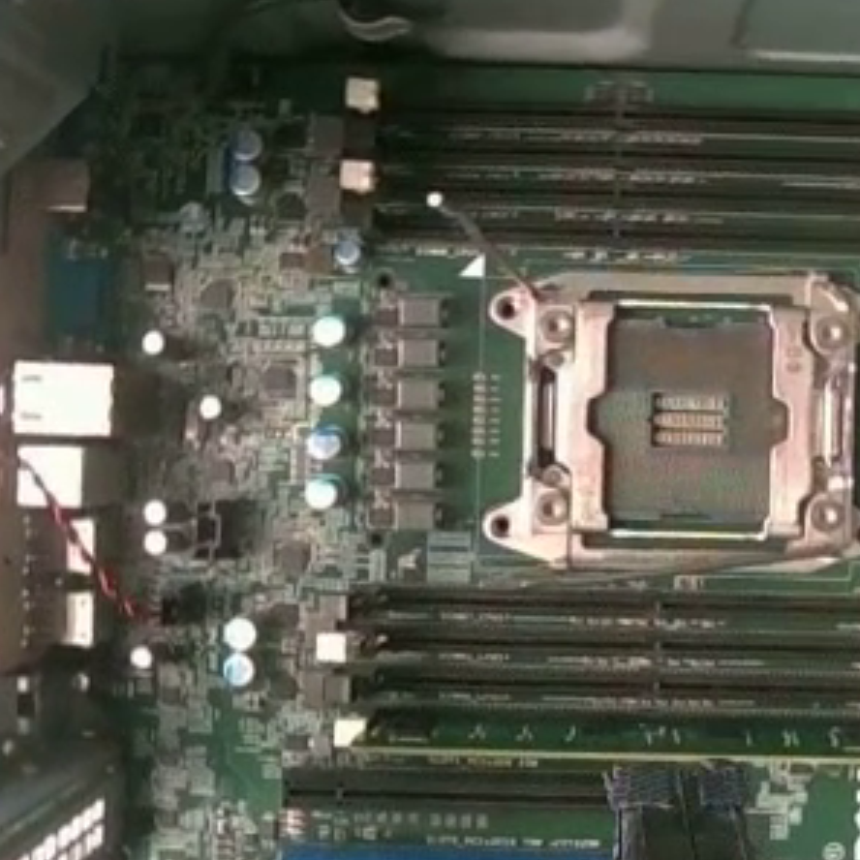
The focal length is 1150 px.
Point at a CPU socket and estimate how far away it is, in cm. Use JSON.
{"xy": [687, 396], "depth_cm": 29.5}
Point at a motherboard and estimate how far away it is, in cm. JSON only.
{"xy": [591, 425], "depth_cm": 29.4}
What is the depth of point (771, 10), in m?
0.265
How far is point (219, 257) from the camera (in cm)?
29.8
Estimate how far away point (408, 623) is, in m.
0.292
